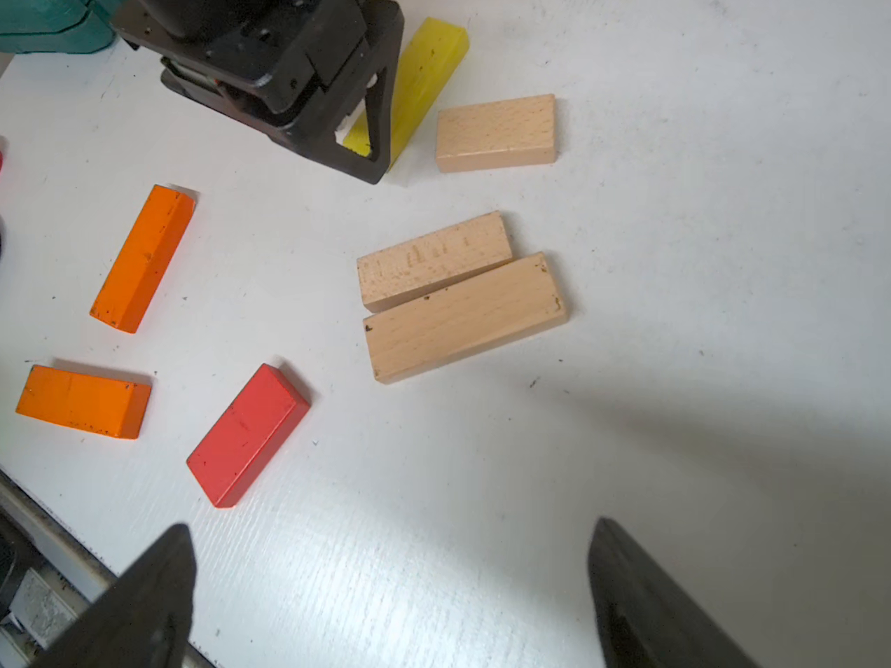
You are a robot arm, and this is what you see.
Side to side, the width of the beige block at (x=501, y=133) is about 33 mm.
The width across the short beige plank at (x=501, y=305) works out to 31 mm.
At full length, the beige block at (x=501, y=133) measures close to 58 mm.
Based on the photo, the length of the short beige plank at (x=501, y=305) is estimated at 90 mm.
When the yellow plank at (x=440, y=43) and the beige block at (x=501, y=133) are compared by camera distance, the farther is the yellow plank.
